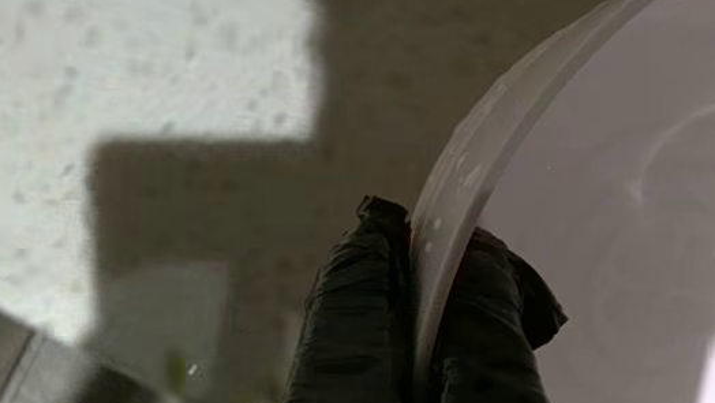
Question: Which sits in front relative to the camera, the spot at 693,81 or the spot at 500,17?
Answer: the spot at 693,81

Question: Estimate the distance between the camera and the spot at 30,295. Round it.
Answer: 19cm

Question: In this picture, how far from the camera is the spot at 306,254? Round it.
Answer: 20cm

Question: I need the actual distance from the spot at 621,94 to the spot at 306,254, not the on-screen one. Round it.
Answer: 8cm

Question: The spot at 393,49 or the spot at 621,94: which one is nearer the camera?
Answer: the spot at 621,94

